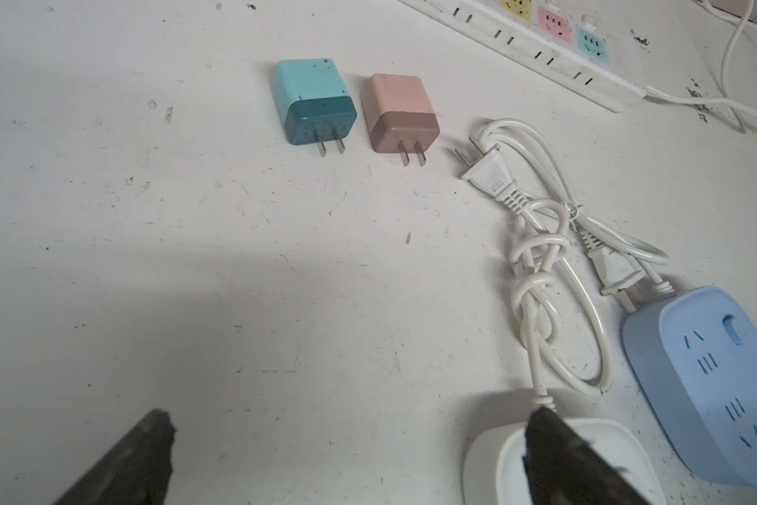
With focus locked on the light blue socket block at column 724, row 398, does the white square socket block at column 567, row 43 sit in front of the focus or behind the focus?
behind the focus
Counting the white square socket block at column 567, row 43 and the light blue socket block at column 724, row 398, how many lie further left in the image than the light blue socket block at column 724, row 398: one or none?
one
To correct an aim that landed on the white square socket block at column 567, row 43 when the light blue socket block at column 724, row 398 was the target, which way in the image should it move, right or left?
right
